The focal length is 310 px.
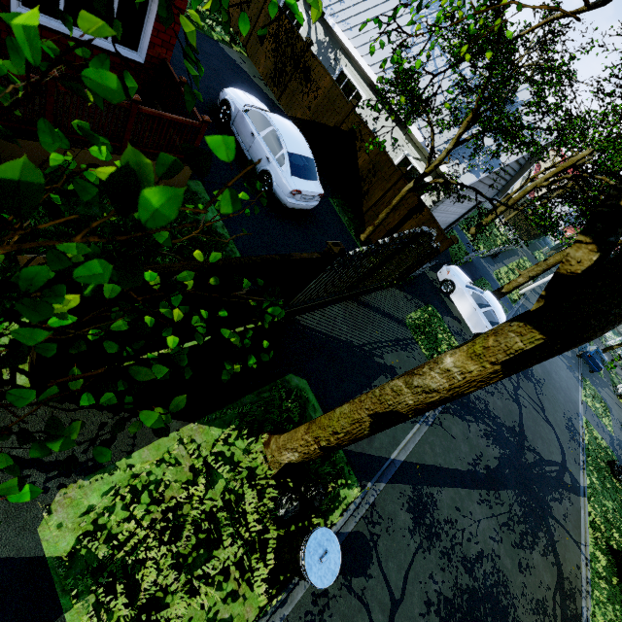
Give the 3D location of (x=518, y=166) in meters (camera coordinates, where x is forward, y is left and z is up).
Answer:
(13.57, -9.05, 6.30)

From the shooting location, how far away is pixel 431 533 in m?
6.93

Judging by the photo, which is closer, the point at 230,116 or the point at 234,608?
the point at 234,608

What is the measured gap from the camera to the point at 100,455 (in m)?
0.79

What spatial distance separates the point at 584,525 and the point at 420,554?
988 centimetres

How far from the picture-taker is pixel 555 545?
966 centimetres

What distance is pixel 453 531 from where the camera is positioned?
736 centimetres

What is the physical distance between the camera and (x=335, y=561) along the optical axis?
4371 millimetres

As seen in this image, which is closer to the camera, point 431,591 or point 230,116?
point 431,591

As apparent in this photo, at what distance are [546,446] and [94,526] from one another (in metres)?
15.9

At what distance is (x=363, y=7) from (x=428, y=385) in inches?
655

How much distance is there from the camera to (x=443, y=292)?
1430 centimetres

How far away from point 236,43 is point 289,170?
10544mm

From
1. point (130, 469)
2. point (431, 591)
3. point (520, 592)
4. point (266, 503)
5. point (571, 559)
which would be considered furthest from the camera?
point (571, 559)

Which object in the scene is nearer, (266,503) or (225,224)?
(266,503)

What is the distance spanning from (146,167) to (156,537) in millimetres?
4984

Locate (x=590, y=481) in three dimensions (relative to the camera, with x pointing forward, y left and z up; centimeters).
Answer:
(1401, -1259, -768)

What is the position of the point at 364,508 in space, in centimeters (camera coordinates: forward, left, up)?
(624, -108, -397)

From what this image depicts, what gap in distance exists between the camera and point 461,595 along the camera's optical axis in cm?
655

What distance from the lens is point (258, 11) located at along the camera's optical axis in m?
13.4

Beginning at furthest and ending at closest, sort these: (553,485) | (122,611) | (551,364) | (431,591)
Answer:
(551,364) > (553,485) > (431,591) > (122,611)

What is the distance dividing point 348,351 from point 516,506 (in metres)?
7.28

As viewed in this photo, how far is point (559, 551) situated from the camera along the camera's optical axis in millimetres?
9633
